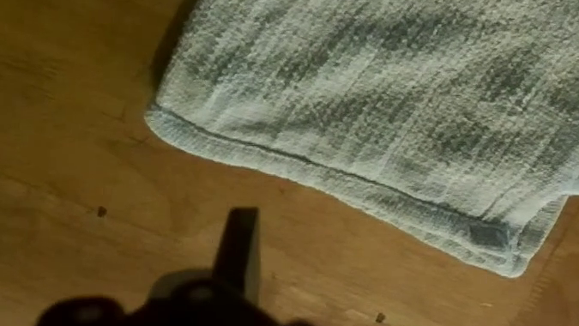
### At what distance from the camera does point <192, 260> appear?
34.9 cm

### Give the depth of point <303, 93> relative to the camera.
29.6 cm

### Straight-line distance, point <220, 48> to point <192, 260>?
12.3 cm

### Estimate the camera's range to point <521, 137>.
28.8 cm

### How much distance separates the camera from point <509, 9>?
27.1 cm

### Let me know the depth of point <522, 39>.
27.5 cm

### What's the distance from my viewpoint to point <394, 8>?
27.9 cm

